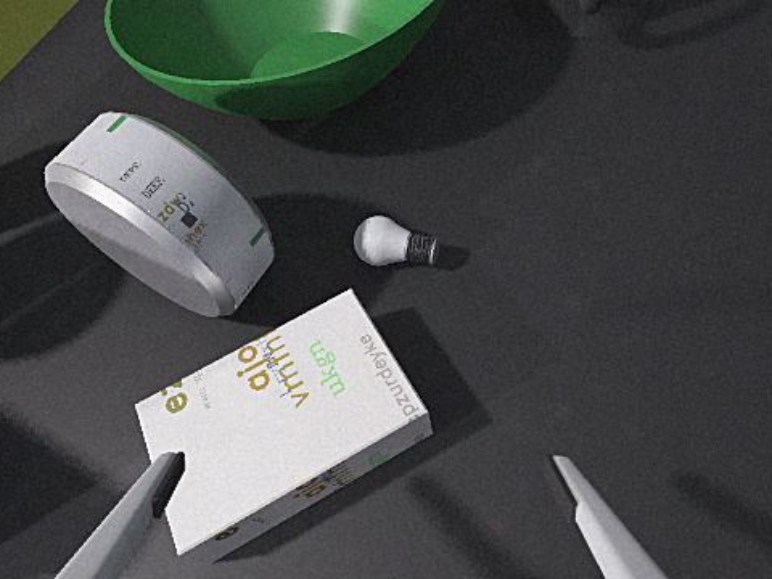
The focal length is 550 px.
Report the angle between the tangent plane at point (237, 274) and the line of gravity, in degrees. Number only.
2
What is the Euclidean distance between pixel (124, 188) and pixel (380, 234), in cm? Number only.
10
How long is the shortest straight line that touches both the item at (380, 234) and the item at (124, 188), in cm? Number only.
3
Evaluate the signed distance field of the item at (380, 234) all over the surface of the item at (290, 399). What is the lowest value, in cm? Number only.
2
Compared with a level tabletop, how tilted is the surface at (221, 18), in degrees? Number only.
46
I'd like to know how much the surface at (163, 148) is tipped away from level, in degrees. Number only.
25
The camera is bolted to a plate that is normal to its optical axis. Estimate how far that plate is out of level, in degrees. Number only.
32
